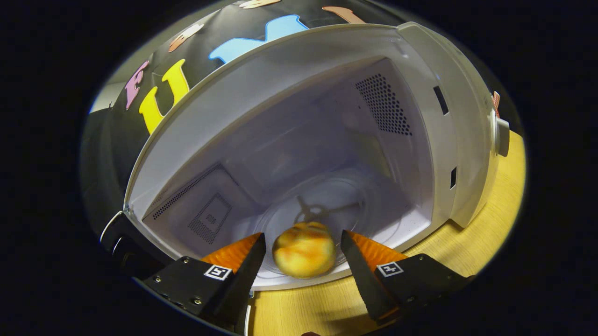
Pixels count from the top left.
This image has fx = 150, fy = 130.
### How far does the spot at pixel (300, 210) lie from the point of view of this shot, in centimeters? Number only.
22.9

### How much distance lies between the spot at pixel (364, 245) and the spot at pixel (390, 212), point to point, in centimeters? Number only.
6.5

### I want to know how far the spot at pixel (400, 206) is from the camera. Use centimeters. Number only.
14.0

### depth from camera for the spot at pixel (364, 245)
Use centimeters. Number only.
10.1

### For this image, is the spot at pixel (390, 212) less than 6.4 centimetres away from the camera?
no

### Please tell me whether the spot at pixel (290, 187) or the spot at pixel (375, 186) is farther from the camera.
spot at pixel (290, 187)

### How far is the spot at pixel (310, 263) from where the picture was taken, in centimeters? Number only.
10.0

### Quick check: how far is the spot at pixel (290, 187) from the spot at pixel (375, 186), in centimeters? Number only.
16.3

